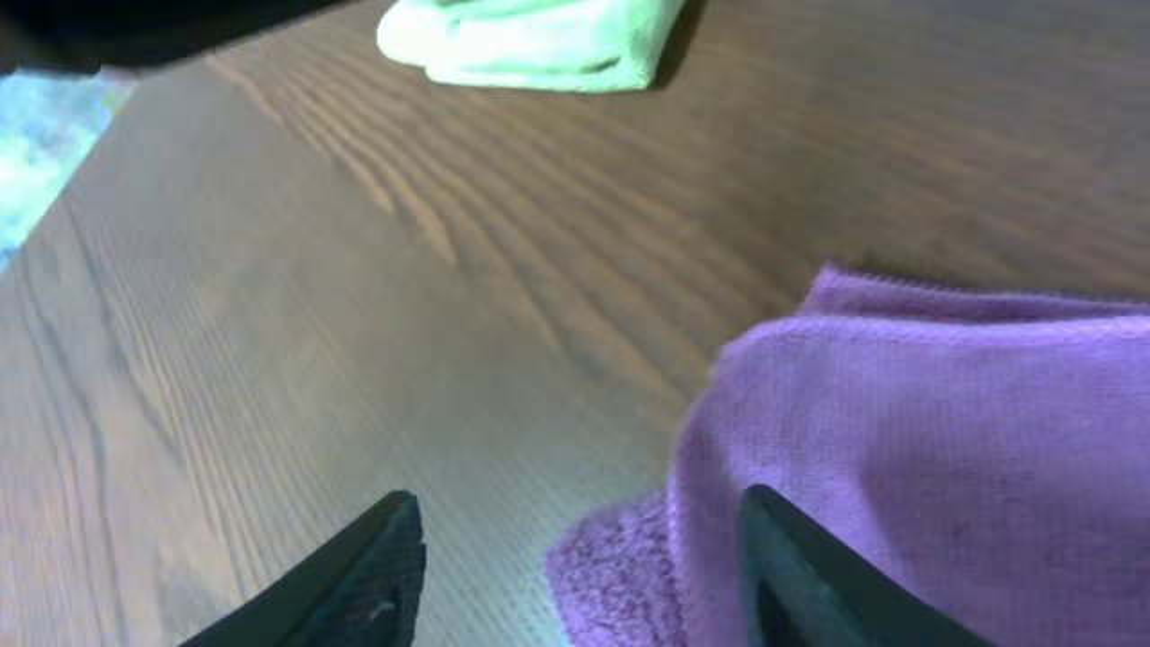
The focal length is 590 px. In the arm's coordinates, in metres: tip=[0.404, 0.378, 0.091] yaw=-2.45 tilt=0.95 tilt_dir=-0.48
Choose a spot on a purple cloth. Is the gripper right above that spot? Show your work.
Purple cloth: pixel (931, 410)
Going straight down, the gripper lands at: (648, 546)
Offset right in the image ~ 0.057 m
Offset up in the image ~ 0.024 m
Image right, in the arm's axes = (cos(yaw), sin(yaw)) = (cos(-2.45), sin(-2.45)) = (-0.770, -0.638)
Image up, in the arm's axes = (-sin(yaw), cos(yaw)) = (0.638, -0.770)
Move = offset right * image right + offset up * image up = 0.057 * (-0.770, -0.638) + 0.024 * (0.638, -0.770) = (-0.029, -0.055) m
Goal = tip + move = (0.404, 0.378) + (-0.029, -0.055) = (0.375, 0.323) m
Length of the move = sqrt((-0.029)**2 + (-0.055)**2) = 0.062 m
Lined up (within 0.02 m)? 0.062 >= 0.02, so no
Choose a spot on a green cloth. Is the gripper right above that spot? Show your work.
Green cloth: pixel (577, 45)
Going straight down, the gripper lands at: (648, 546)
Offset right in the image ~ -0.035 m
Offset up in the image ~ 0.198 m
Image right, in the arm's axes = (cos(yaw), sin(yaw)) = (cos(-2.45), sin(-2.45)) = (-0.770, -0.638)
Image up, in the arm's axes = (-sin(yaw), cos(yaw)) = (0.638, -0.770)
Move = offset right * image right + offset up * image up = -0.035 * (-0.770, -0.638) + 0.198 * (0.638, -0.770) = (0.153, -0.130) m
Goal = tip + move = (0.404, 0.378) + (0.153, -0.130) = (0.557, 0.248) m
Length of the move = sqrt(0.153**2 + (-0.130)**2) = 0.201 m
Lined up (within 0.02 m)? 0.201 >= 0.02, so no
